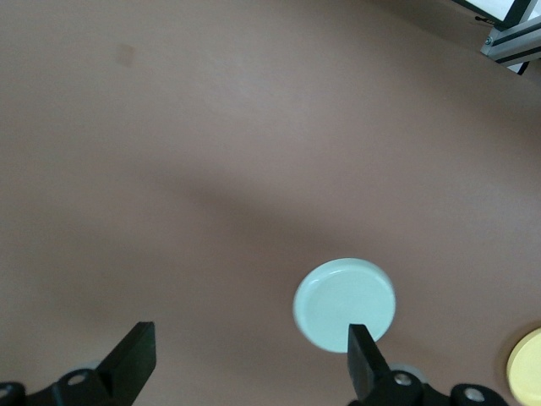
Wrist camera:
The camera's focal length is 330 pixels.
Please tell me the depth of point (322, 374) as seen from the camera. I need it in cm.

That's 61.5 cm.

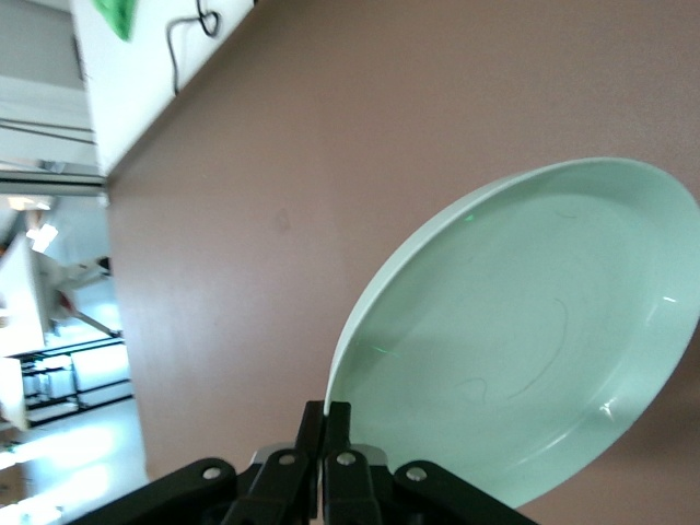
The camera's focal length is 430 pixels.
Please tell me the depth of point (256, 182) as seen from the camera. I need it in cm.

That's 57.2 cm.

